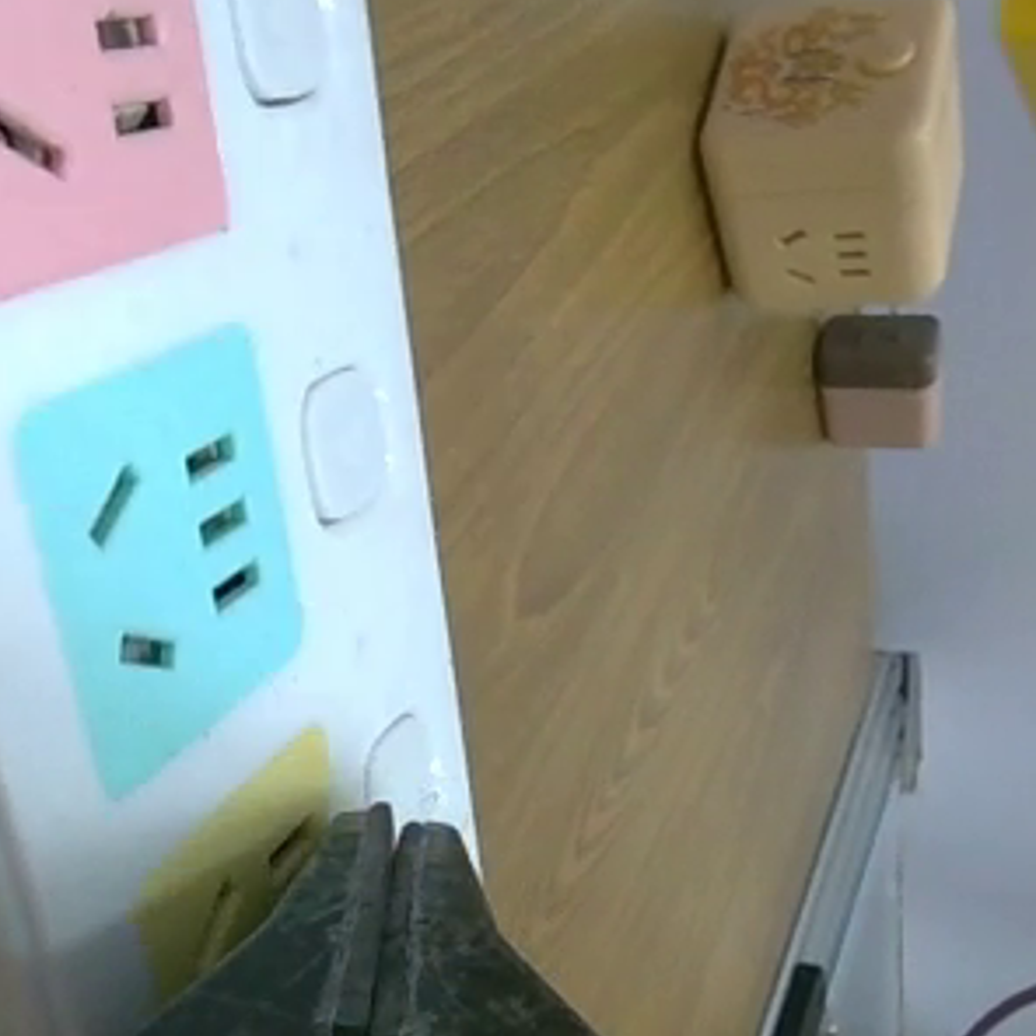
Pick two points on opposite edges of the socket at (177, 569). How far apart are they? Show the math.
Real span ≈ 3.3 cm
Edge pixels: (123, 371), (218, 719)
Span in the image = √((218 - 123)² + (719 - 371)²) = 361 px
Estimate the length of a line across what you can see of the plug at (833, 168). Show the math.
Real span ≈ 7.4 cm
Edge pixels: (821, 9), (845, 305)
Span in the image = √((845 - 821)² + (305 - 9)²) = 297 px
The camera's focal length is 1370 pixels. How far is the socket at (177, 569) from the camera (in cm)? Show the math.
Distance = focal length × real span / span in the image = 1370 × 3.3 / 361 = 12.5 cm
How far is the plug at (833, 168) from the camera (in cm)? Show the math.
Distance = focal length × real span / span in the image = 1370 × 7.4 / 297 = 34.1 cm
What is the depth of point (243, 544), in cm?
12.9
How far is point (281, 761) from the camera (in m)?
0.138
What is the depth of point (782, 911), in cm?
52.2
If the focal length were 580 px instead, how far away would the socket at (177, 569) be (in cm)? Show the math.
Distance = focal length × real span / span in the image = 580 × 3.3 / 361 = 5.3 cm
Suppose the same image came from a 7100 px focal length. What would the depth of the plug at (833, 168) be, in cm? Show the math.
Distance = focal length × real span / span in the image = 7100 × 7.4 / 297 = 176.9 cm
